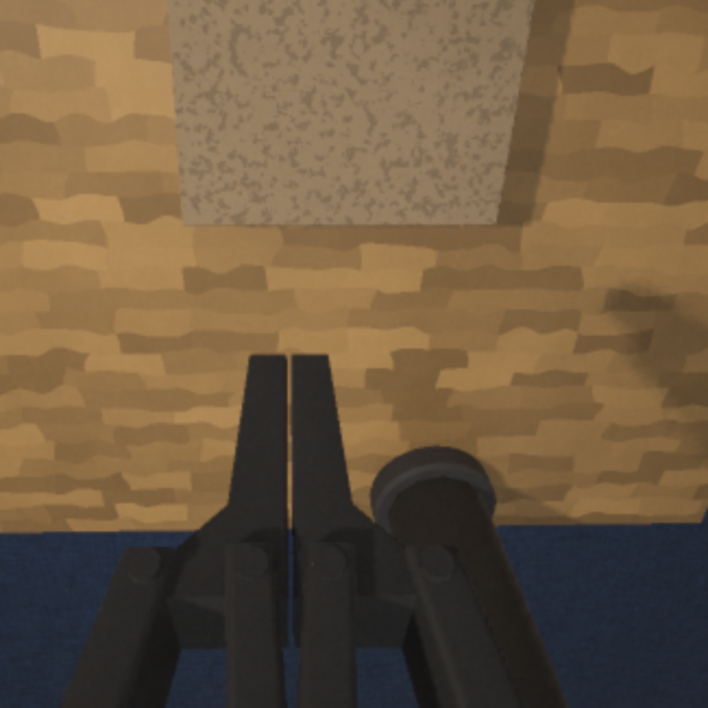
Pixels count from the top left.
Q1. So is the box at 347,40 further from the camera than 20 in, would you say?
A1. no

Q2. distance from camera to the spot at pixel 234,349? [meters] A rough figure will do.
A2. 0.39 m, roughly.

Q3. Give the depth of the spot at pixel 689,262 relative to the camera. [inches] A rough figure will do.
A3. About 16 in.

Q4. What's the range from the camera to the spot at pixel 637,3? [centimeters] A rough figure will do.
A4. I'd say 31 cm.

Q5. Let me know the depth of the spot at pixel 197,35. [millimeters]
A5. That's 245 mm.

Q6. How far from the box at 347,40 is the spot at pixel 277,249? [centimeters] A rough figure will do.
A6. I get 13 cm.

